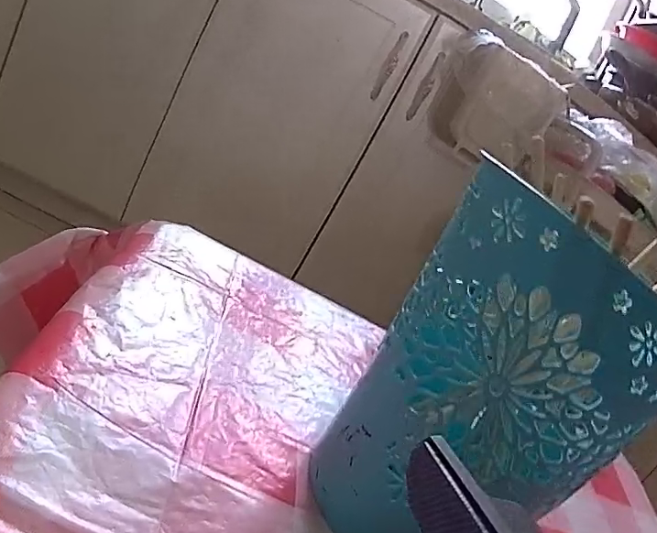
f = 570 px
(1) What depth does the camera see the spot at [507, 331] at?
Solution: 184 mm
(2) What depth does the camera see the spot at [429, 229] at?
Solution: 1114 mm
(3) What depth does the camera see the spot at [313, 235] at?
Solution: 1132 mm
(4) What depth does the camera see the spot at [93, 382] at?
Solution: 219 mm
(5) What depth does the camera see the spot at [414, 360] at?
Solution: 212 mm
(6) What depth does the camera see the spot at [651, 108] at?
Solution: 1074 mm
